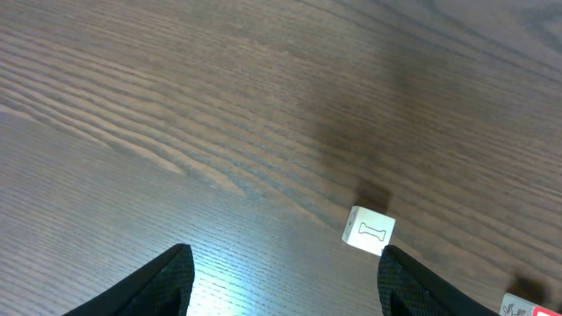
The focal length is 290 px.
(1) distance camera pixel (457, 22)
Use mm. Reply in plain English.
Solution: Along the camera's viewing axis, pixel (457, 22) is 273 mm out.
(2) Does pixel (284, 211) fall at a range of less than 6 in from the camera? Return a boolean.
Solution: false
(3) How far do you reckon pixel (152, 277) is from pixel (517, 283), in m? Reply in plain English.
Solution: The segment joining pixel (152, 277) and pixel (517, 283) has a length of 0.292 m.
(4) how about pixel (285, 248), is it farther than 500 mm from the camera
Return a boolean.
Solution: false
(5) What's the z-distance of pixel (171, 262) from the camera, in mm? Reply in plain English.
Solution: Pixel (171, 262) lies at roughly 81 mm from the camera.
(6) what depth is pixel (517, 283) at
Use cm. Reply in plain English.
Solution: Measured from the camera, pixel (517, 283) is 23.6 cm away.
